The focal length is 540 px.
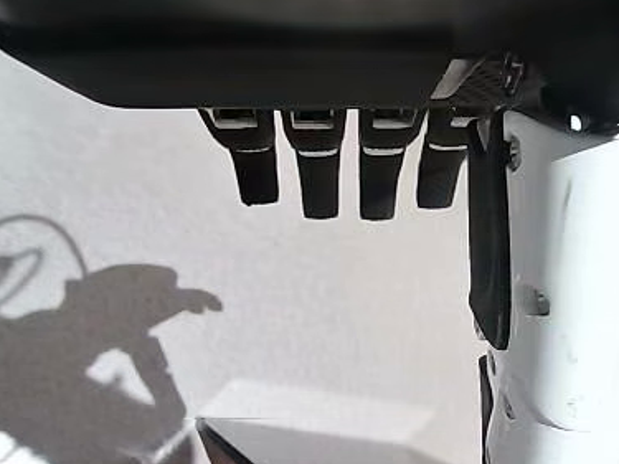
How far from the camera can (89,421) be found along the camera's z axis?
0.530 m

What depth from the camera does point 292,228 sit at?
67.7 centimetres

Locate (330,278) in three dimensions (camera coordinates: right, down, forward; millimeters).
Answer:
(28, 60, 677)

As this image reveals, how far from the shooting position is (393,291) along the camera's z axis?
0.708 m

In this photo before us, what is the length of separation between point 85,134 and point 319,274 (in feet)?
1.009

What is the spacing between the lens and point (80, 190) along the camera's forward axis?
0.593 metres

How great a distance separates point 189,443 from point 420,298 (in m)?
0.344

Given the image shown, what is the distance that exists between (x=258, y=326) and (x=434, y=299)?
25.7 centimetres

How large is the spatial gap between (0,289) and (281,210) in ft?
1.003

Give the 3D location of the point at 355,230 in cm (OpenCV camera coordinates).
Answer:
(6.2, -0.1, 71.2)

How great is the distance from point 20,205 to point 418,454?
52.9 centimetres

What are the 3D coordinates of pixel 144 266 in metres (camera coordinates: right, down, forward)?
(-0.177, 0.039, 0.594)

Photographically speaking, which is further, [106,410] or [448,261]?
[448,261]

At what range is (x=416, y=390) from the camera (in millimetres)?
676

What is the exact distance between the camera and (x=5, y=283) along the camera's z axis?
541mm

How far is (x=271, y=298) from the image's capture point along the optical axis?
2.096ft

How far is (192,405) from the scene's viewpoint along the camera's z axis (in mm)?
569

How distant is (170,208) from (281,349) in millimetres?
204

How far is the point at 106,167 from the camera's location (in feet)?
2.001

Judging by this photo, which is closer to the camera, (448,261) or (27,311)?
(27,311)
